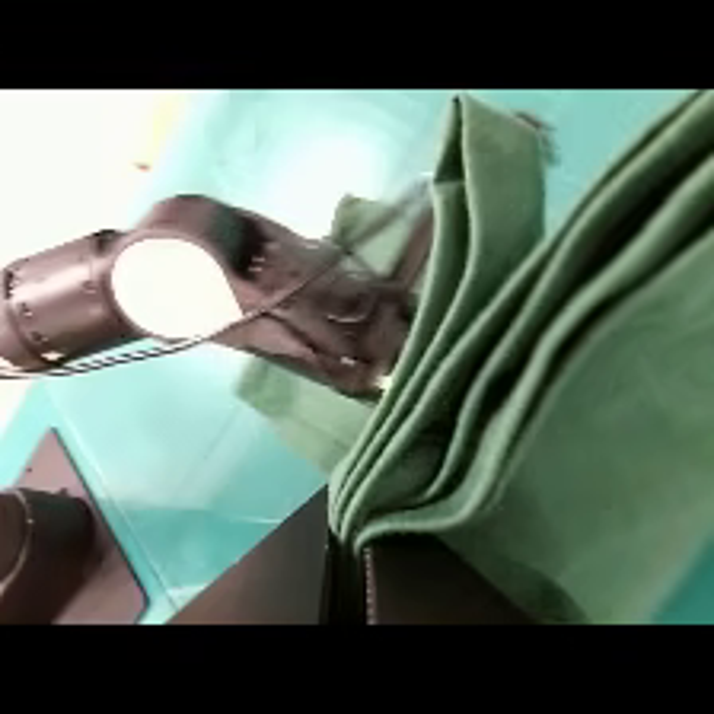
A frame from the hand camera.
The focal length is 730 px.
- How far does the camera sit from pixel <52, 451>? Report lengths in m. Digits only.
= 0.804
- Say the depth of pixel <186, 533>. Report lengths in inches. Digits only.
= 25.0
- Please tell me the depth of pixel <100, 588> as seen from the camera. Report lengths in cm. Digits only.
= 69.1
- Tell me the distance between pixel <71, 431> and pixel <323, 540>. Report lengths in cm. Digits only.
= 70.4
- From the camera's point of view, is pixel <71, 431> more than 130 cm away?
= Nope.
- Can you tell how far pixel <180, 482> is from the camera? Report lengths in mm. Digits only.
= 654
